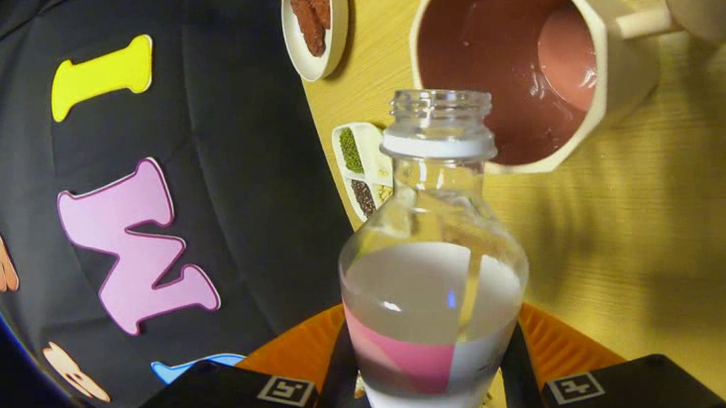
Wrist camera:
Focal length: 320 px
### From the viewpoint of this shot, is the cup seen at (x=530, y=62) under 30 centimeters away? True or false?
True

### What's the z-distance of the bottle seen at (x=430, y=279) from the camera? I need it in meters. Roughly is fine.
About 0.08 meters

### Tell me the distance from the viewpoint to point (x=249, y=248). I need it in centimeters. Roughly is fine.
About 63 centimeters

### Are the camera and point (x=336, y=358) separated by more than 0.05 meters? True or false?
True

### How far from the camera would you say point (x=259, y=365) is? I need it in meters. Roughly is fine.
About 0.09 meters

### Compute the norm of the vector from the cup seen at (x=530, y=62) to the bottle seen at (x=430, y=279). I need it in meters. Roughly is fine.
About 0.16 meters

